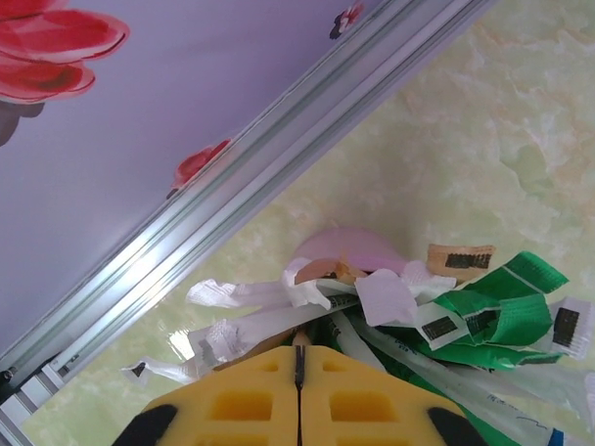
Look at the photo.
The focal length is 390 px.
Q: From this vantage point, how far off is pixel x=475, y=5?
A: approximately 30.0 centimetres
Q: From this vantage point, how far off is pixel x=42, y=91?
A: approximately 14.5 centimetres
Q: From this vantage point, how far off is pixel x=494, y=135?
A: approximately 30.4 centimetres
